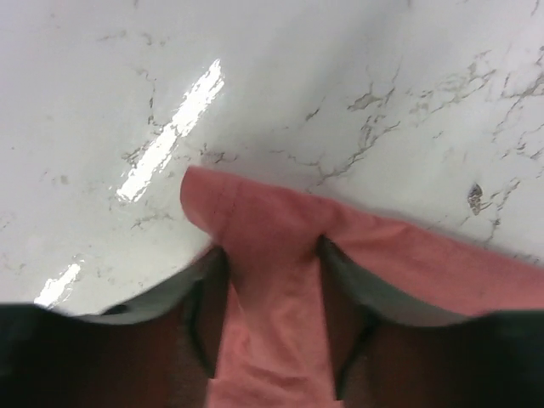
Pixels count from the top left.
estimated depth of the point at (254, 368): 0.159m
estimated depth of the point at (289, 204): 0.139m
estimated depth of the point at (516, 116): 0.140m
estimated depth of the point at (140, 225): 0.149m
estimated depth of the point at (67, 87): 0.128m
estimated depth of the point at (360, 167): 0.144m
